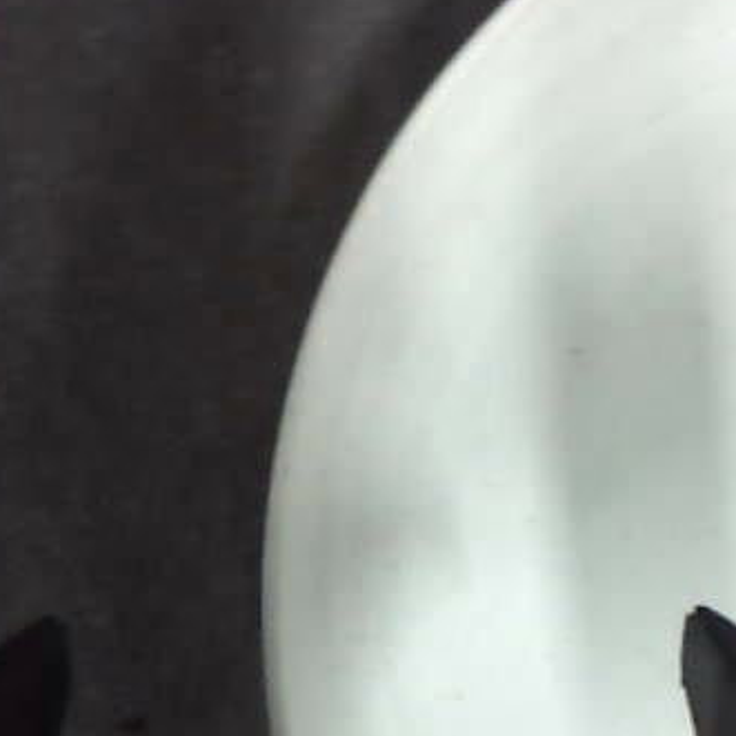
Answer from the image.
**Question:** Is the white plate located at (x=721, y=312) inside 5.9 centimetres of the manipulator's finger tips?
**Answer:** Nope

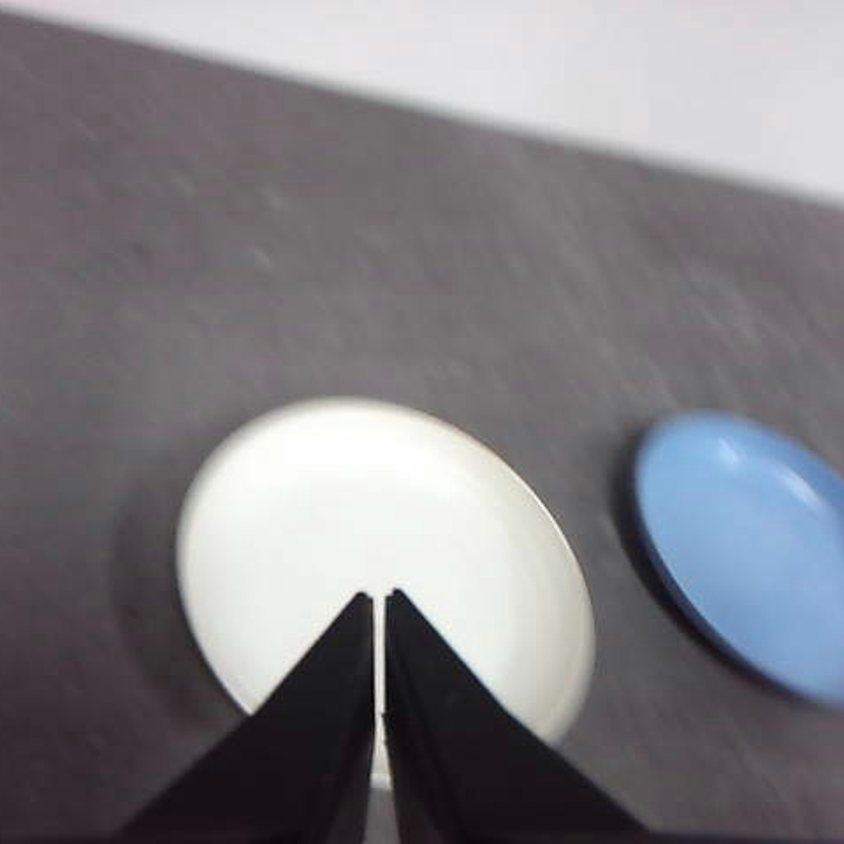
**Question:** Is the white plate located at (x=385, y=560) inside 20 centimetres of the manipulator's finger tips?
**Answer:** Nope

